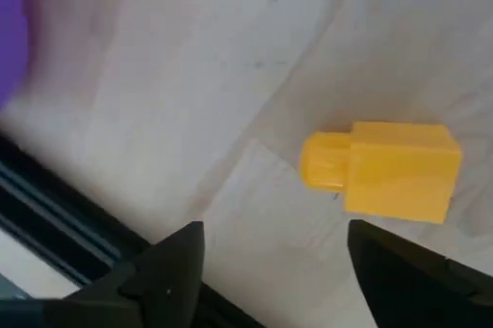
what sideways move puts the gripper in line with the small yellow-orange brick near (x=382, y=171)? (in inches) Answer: 1.7 right
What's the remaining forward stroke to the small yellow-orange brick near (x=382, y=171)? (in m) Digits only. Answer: 0.017
